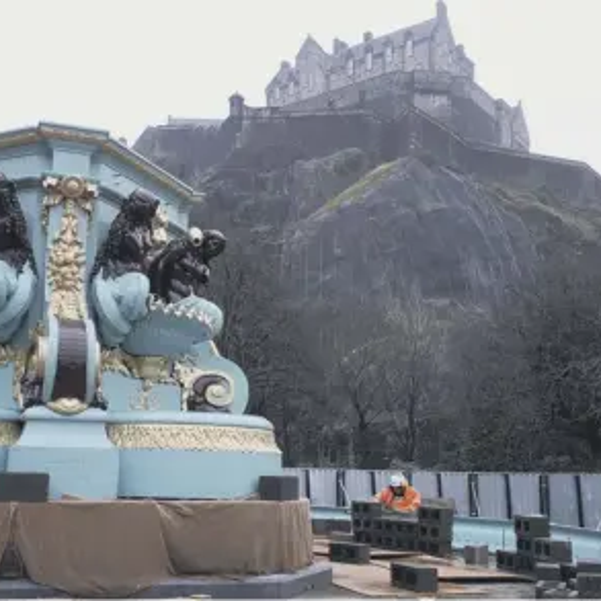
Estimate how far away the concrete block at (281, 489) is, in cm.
860.2
